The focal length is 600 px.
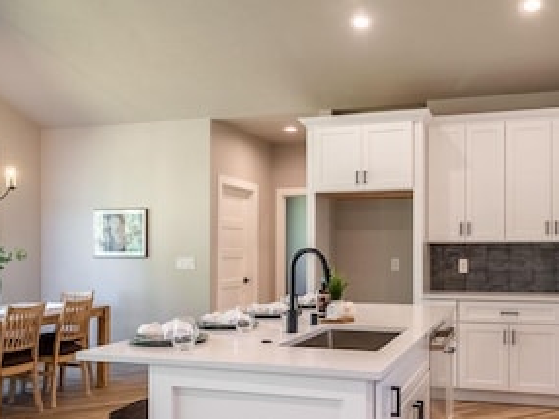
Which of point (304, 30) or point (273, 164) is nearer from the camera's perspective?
point (304, 30)

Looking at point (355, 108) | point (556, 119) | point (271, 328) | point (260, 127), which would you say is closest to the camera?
point (271, 328)

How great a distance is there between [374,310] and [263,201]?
441 cm

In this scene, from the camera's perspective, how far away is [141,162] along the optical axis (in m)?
7.02

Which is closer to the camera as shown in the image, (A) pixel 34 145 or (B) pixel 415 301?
(B) pixel 415 301

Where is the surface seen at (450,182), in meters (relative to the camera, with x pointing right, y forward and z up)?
(1.52, 5.23, 0.23)

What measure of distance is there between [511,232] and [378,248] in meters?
1.53

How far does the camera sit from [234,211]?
7.18 m

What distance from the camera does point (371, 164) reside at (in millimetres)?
5383

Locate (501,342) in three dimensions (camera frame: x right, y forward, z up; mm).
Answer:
(1844, 4763, -1100)

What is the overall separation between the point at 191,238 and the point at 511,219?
3.40 metres

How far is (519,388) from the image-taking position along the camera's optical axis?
15.4ft

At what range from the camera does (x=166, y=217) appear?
6.84 metres

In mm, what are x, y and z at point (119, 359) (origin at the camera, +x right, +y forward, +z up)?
(-544, 2068, -521)

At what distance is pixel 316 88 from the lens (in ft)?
19.4

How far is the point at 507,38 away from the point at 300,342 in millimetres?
3505

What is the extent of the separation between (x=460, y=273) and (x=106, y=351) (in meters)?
4.07

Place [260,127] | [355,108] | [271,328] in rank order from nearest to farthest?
[271,328] → [355,108] → [260,127]

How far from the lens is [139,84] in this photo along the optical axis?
6307 millimetres

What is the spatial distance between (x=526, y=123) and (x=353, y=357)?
3.74 metres

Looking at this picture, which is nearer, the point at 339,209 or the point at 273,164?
the point at 339,209

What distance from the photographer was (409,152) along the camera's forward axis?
525 centimetres

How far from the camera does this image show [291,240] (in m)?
8.04
